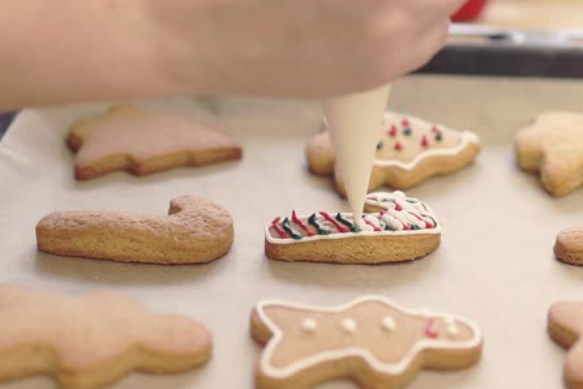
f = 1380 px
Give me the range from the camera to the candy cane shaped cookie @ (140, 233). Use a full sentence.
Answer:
Along the camera's viewing axis, the candy cane shaped cookie @ (140, 233) is 24.9 in out.
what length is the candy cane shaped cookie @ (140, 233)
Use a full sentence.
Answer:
The length of the candy cane shaped cookie @ (140, 233) is about 3.5 in.
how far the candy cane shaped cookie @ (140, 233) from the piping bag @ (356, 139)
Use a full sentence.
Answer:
A string stretched from the candy cane shaped cookie @ (140, 233) to the piping bag @ (356, 139) would measure 4.5 in.
